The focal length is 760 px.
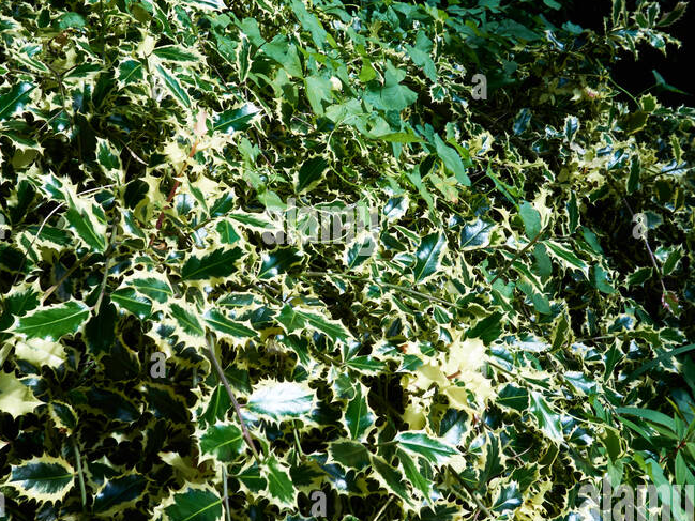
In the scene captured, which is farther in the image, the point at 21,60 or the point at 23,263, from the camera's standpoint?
the point at 21,60

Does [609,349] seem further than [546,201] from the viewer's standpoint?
No

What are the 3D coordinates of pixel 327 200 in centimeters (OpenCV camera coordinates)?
(-4, -12, 153)

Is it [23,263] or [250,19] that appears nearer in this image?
[23,263]

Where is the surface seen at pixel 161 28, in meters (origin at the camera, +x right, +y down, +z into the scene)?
(-0.36, -0.44, 1.45)

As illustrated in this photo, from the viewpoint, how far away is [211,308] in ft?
3.17

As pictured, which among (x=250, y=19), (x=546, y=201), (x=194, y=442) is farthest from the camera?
(x=546, y=201)

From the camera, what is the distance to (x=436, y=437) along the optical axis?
3.47 feet

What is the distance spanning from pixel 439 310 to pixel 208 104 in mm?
568

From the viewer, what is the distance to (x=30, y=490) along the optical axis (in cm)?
86

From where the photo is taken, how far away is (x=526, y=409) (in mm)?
1194

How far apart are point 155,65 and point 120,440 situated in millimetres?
626

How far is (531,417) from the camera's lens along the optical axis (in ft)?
4.15

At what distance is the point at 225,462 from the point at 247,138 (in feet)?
2.44

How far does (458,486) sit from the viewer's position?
3.57 ft

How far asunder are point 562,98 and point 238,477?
7.03 ft

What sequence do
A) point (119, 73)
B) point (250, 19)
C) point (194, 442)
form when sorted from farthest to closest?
point (250, 19) > point (119, 73) > point (194, 442)

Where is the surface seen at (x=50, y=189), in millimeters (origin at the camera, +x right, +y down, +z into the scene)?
(-389, -92, 985)

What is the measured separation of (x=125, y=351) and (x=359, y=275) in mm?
423

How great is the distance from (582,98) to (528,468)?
5.72 ft

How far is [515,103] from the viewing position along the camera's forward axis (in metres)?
2.77

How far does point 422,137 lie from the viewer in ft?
6.05

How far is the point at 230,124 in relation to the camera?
1.24 meters
